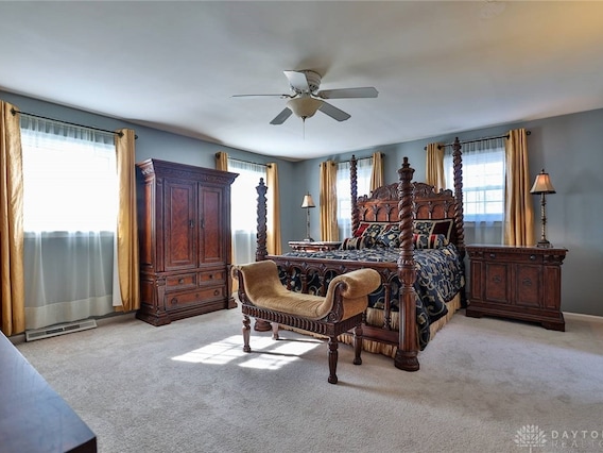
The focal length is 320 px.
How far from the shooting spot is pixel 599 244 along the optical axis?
3808 mm

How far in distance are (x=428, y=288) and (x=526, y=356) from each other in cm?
98

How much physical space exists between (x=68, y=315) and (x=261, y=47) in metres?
3.47

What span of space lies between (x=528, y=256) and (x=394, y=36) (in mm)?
2852

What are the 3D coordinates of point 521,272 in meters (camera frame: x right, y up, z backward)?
(2.50, -0.52, -3.66)

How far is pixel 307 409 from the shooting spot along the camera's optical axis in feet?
6.46

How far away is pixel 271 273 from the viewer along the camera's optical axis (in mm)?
3069

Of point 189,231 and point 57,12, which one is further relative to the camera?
point 189,231

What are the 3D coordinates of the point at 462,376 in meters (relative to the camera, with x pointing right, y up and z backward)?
(1.19, -1.11, -2.38)

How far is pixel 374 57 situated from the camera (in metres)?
2.56

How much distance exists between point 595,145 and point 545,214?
932 mm

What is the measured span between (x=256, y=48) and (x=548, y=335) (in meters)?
3.89

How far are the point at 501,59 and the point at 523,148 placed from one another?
6.42 feet

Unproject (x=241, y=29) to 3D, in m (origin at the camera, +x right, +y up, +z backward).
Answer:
(-0.41, 1.36, -2.17)

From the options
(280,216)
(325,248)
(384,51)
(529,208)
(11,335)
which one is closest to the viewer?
(384,51)

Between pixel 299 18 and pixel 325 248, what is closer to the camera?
pixel 299 18

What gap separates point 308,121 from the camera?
4.18 m

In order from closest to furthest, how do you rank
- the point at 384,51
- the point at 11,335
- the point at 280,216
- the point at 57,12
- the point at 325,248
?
the point at 57,12 → the point at 384,51 → the point at 11,335 → the point at 325,248 → the point at 280,216

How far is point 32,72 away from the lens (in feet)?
8.87

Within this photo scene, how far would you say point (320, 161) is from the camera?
20.7 ft

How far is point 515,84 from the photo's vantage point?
10.2 ft

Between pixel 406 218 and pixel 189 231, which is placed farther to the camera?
pixel 189 231

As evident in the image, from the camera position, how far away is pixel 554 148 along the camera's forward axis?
4.05 metres
